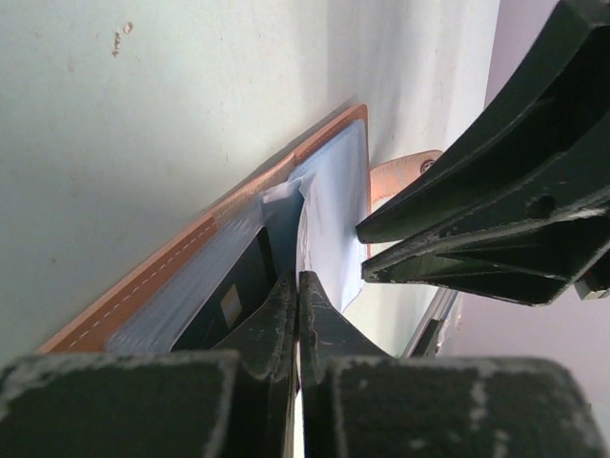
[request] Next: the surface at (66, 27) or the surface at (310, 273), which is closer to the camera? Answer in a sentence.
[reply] In the comparison between the surface at (66, 27) and the surface at (310, 273), the closer to the camera is the surface at (66, 27).
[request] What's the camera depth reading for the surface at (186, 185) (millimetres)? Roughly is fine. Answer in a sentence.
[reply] The z-distance from the camera to the surface at (186, 185) is 110 mm.
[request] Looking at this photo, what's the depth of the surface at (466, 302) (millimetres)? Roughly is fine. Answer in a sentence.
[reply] The surface at (466, 302) lies at roughly 690 mm from the camera.
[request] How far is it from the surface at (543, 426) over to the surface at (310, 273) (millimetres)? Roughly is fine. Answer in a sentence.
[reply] The direct distance between the surface at (543, 426) and the surface at (310, 273) works out to 110 mm.
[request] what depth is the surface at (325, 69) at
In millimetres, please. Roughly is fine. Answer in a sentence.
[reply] In camera coordinates, the surface at (325, 69) has a depth of 159 mm.
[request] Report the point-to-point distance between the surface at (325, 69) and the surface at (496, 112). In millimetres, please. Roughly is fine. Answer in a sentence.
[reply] The straight-line distance between the surface at (325, 69) and the surface at (496, 112) is 68 mm.
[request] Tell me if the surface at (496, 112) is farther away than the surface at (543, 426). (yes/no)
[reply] yes
